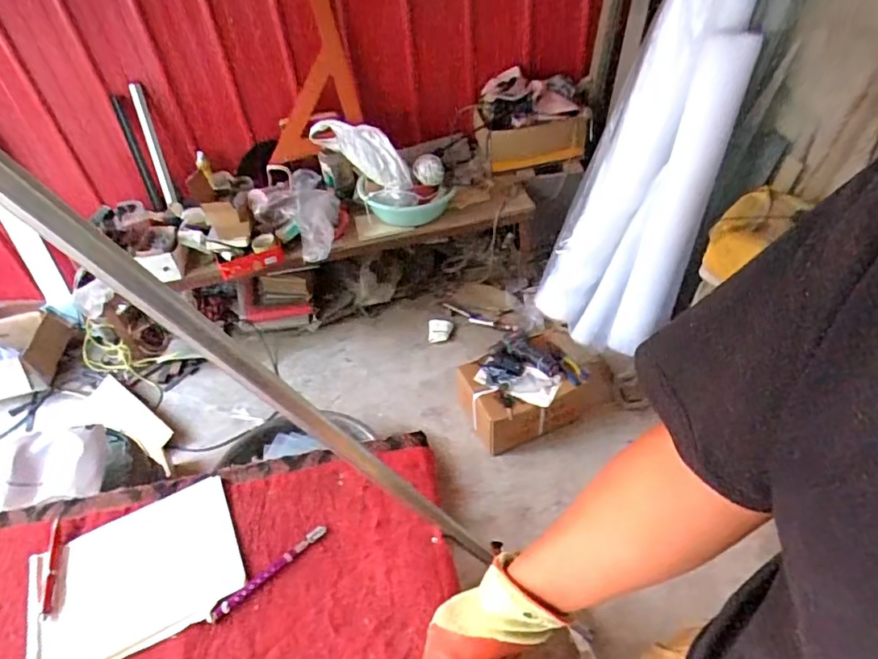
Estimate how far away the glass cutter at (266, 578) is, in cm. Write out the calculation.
Opposite edges: (208, 620), (326, 526)
True size parallel to the image plane ≈ 18.8 cm
Size in pixels = √((326 − 208)² + (620 − 526)²) = 151 px
Focal length ≈ 560 px
Depth = focal length × true size / size in pixels = 560 × 18.8 / 151 = 69.7 cm
